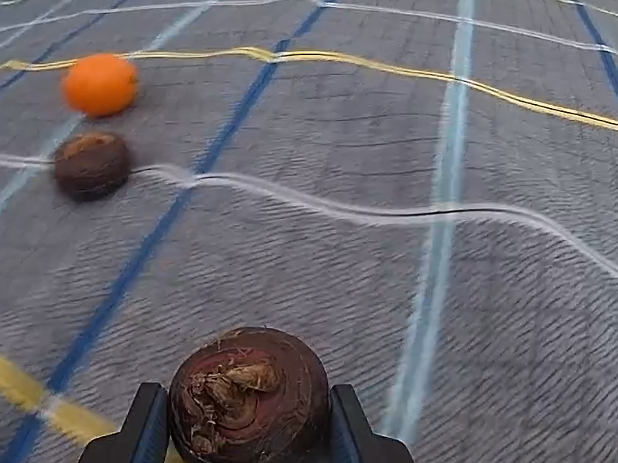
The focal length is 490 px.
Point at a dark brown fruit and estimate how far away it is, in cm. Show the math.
Pixel: (249, 412)
Edge pixels: (169, 407), (328, 404)
Apparent size = sqrt((328 - 169)^2 + (407 - 404)^2) = 159 px
True size: about 3.8 cm
Distance from the camera = focal length * true size / apparent size = 490 * 3.8 / 159 = 11.7 cm
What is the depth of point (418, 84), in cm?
23.2
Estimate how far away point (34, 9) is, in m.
0.474
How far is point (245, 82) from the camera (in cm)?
25.3
